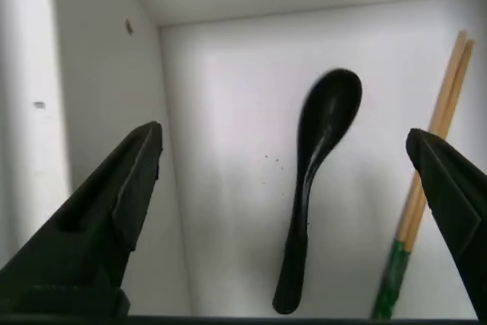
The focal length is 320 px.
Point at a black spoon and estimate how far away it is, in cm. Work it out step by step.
Pixel: (331, 105)
Opposite edges: (275, 292), (342, 68)
Apparent size = sqrt((342 - 275)^2 + (292 - 68)^2) = 234 px
True size: about 16.6 cm
Distance from the camera = focal length * true size / apparent size = 320 * 16.6 / 234 = 22.7 cm
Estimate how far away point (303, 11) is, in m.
0.24
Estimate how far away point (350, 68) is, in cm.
23.9
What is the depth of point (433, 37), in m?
0.24
